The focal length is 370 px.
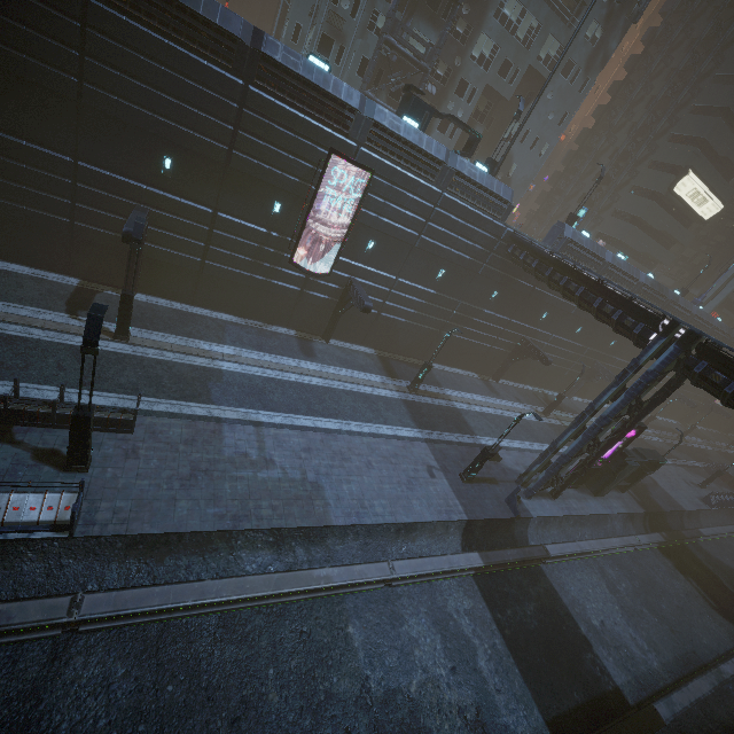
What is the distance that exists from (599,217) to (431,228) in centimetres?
3639

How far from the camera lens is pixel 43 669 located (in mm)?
8891

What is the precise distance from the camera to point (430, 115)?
73.3ft

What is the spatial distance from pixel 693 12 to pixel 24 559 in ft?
245

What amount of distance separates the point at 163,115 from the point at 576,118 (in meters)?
71.4

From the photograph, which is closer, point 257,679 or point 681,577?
point 257,679

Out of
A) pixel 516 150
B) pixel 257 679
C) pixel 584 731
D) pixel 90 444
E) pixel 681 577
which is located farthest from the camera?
pixel 516 150

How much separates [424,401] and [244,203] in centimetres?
1659

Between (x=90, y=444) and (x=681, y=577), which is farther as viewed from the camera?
(x=681, y=577)

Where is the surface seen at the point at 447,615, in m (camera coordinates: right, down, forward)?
(3.25, 9.97, 14.74)

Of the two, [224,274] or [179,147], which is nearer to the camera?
[179,147]

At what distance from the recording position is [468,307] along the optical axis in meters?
29.1

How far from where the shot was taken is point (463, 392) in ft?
97.7

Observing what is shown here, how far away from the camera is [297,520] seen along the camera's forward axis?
13898 mm

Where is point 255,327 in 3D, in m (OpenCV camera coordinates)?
(-7.18, -2.54, 23.58)

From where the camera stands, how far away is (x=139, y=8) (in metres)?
14.8

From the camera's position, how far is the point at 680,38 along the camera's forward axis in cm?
4381

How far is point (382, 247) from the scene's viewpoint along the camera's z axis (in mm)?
23906

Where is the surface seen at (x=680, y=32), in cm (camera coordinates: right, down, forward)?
(3753, -4000, 4391)

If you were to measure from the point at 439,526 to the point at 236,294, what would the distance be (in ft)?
57.8

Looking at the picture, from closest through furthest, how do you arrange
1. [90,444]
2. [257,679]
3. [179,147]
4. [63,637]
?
[63,637]
[257,679]
[90,444]
[179,147]

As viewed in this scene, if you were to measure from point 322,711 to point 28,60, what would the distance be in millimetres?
25241

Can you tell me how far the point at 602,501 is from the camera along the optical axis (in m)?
25.5
